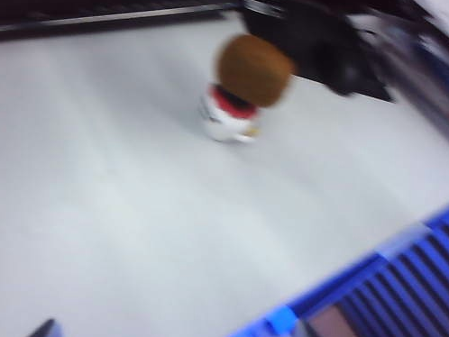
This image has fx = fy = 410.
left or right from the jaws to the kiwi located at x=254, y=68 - Right
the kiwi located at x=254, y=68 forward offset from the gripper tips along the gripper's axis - 28cm
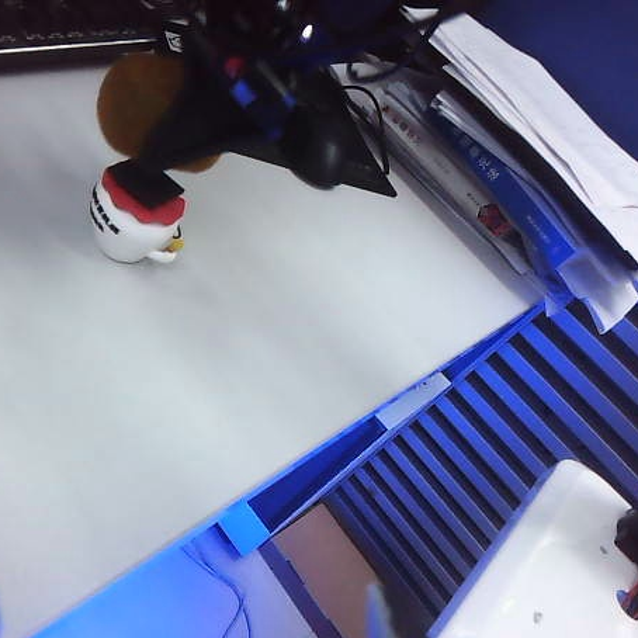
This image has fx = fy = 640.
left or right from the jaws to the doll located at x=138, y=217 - Left
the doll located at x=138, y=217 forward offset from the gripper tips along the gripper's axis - 29cm
